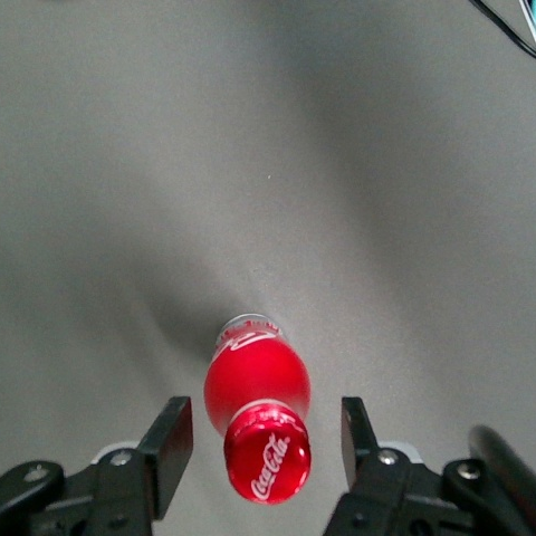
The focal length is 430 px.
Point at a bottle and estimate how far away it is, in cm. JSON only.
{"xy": [274, 443], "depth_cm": 12.3}
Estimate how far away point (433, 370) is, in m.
0.331
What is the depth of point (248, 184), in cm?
30.5
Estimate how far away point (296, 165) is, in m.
0.311
